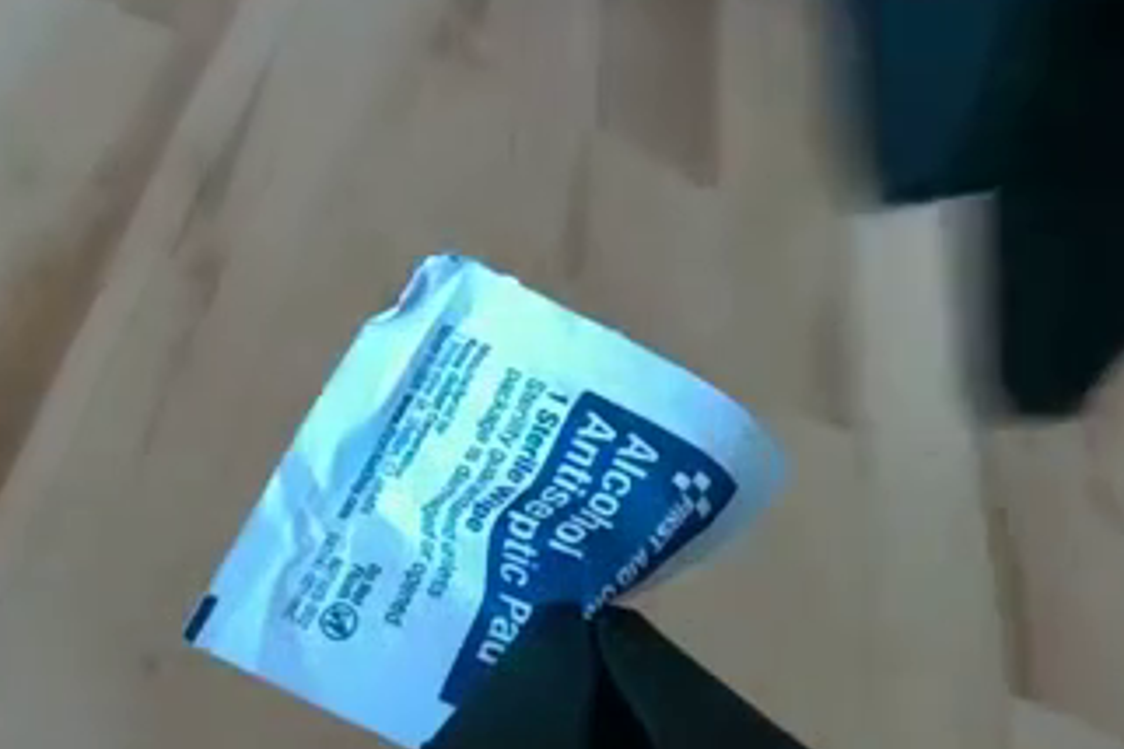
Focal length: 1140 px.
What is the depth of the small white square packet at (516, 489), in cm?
11.0
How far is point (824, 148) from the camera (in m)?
0.354
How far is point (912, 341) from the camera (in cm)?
32.3
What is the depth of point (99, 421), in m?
0.193
